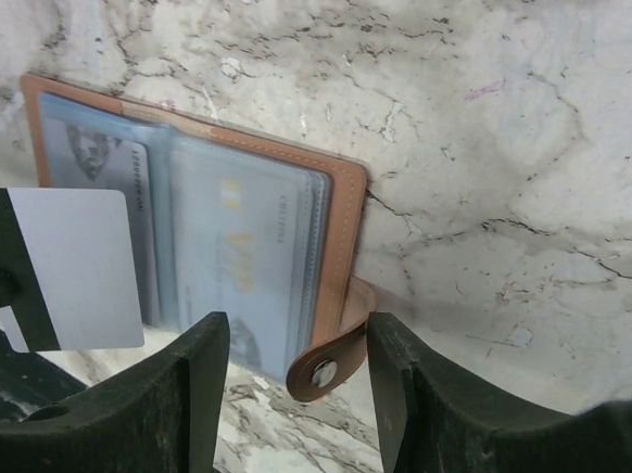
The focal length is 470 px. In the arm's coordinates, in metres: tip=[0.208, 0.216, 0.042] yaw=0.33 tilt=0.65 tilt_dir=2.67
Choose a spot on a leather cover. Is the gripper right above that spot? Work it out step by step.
Leather cover: pixel (344, 306)
Spot straight below the gripper: (332, 289)
Error right in the image ≈ 0.004 m
Error up in the image ≈ -0.008 m
Image right, in the arm's axes = (cos(yaw), sin(yaw)) = (cos(0.33), sin(0.33)) = (0.946, 0.324)
Image up, in the arm's axes = (-sin(yaw), cos(yaw)) = (-0.324, 0.946)
Move = error right * image right + error up * image up = 0.004 * (0.946, 0.324) + (-0.008) * (-0.324, 0.946) = (0.006, -0.006) m
New position = tip + move = (0.208, 0.216) + (0.006, -0.006) = (0.214, 0.210) m
Length of the move = sqrt(0.006^2 + (-0.006)^2) = 0.008 m
Lined up (within 0.02 m)? 0.008 < 0.02, so yes
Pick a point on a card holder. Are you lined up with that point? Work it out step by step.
Card holder: pixel (325, 363)
Spot straight below the gripper: (332, 289)
Error right in the image ≈ 0.013 m
Error up in the image ≈ -0.009 m
Image right, in the arm's axes = (cos(yaw), sin(yaw)) = (cos(0.33), sin(0.33)) = (0.946, 0.324)
Image up, in the arm's axes = (-sin(yaw), cos(yaw)) = (-0.324, 0.946)
Move = error right * image right + error up * image up = 0.013 * (0.946, 0.324) + (-0.009) * (-0.324, 0.946) = (0.015, -0.004) m
New position = tip + move = (0.208, 0.216) + (0.015, -0.004) = (0.223, 0.212) m
Length of the move = sqrt(0.015^2 + (-0.004)^2) = 0.016 m
Lined up (within 0.02 m)? 0.016 < 0.02, so yes
